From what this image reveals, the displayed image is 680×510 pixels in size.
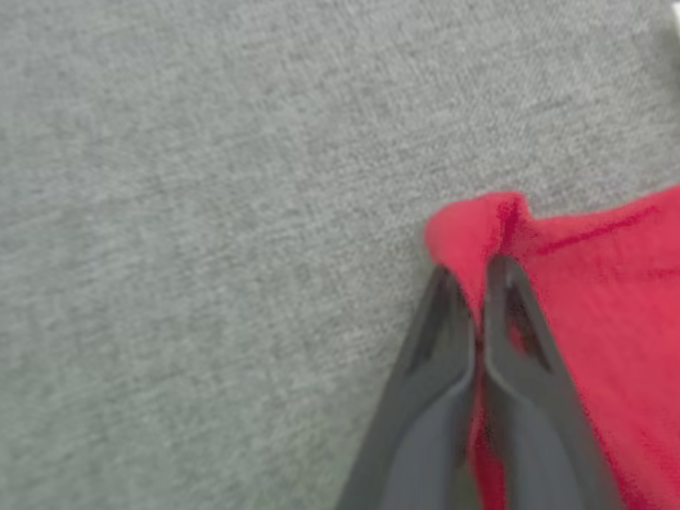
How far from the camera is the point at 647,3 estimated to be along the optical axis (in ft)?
0.351

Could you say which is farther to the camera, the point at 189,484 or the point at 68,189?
the point at 68,189

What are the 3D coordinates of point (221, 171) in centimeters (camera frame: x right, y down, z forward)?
(-1.9, -1.4, 11.1)

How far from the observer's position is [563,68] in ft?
0.345

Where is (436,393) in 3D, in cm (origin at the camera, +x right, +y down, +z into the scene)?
(1.2, 1.7, 7.5)

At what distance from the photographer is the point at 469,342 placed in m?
0.082

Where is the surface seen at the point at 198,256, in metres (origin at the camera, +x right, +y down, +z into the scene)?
(-0.021, 0.000, 0.107)

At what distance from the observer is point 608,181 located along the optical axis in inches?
3.80

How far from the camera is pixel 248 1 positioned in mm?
124

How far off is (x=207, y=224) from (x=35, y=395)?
34 millimetres

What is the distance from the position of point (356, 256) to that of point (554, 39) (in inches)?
2.11

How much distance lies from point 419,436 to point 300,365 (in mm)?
30

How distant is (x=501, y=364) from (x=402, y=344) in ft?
0.049

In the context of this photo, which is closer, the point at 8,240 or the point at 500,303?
the point at 500,303

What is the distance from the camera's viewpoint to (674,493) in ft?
0.257

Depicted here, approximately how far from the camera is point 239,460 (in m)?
0.095

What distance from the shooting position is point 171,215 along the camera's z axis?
0.361ft

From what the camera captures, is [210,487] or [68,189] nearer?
[210,487]

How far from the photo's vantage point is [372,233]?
0.333 feet

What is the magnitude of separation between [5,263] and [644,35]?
0.374 ft
